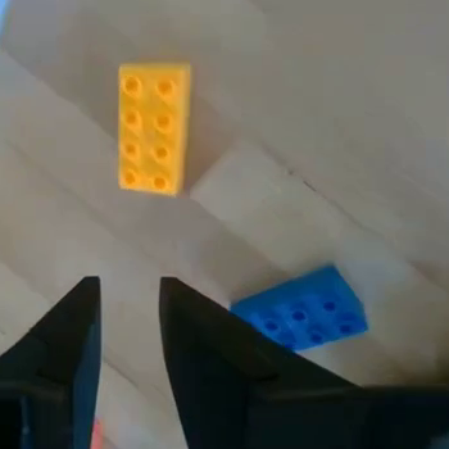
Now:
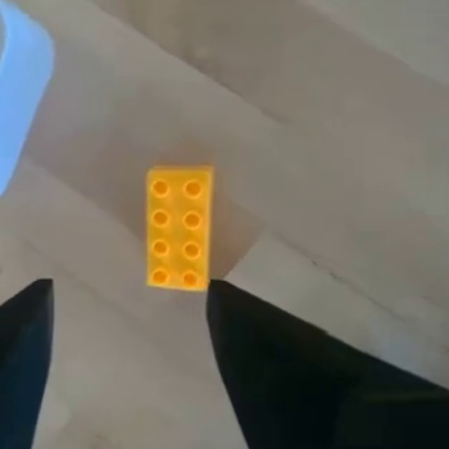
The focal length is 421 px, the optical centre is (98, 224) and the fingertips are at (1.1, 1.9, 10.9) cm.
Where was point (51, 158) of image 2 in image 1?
[28, 53]
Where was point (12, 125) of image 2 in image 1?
out of view
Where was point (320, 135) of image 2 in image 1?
[302, 29]
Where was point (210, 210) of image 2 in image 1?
[185, 112]
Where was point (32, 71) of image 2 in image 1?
out of view
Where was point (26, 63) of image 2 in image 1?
out of view
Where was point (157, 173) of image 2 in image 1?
[128, 70]
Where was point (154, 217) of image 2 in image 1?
[126, 117]
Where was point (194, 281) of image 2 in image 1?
[163, 184]
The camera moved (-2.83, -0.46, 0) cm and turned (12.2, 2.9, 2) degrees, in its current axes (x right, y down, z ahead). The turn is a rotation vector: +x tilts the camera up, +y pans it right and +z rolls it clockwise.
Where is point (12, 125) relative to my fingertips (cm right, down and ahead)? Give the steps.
Match in image 1: out of view, so can't triangulate
Depth by eye ~ 22.7 cm
Right of the camera = (x - centre x) * depth / focal length = (12 - 98) * 22.7 / 421 = -4.6 cm
Down from the camera = (y - centre y) * depth / focal length = (125 - 224) * 22.7 / 421 = -5.3 cm
Offset = (right, down, depth) - fingertips = (-4.6, -5.3, 22.7) - (1.1, 1.9, 10.9) = (-5.7, -7.2, 11.8) cm
Would the fingertips close on that exact spot? no
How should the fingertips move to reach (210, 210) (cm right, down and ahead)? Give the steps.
Match in image 1: (185, 112)
Lens distortion: small
Corrected for the turn = (185, 112) rotated by (-12.2, -2.9, -2) degrees = (158, 202)
Disparity in x = 158 - 210 = -52 px
Pixels from centre = 158 - 98 = 60 px
Depth = (focal length * move right - pixels from centre * move ahead) / disparity = (421 * (-2.83) - 60 * 0) / (-52) = (-1191.43 - 0) / (-52) = -1191.43 / (-52) = 22.9 cm
Right of the camera = (x - centre x) * depth / focal length = (210 - 98) * 22.9 / 421 = 6.1 cm
Down from the camera = (y - centre y) * depth / focal length = (210 - 224) * 22.9 / 421 = -0.8 cm
Offset = (right, down, depth) - fingertips = (6.1, -0.8, 22.9) - (1.1, 1.9, 10.9) = (5.0, -2.7, 12.0) cm
Would the fingertips close on that exact spot? no
